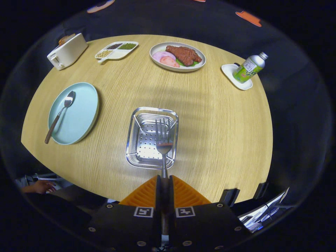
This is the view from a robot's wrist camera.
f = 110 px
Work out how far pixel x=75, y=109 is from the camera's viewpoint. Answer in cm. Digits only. 26.1
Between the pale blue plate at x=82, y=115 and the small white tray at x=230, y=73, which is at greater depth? small white tray
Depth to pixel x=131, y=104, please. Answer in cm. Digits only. 28.9
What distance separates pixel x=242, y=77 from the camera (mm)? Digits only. 325
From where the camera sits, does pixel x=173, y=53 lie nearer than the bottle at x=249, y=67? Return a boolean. False
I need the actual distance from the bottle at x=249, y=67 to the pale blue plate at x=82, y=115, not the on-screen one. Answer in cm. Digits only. 55.8
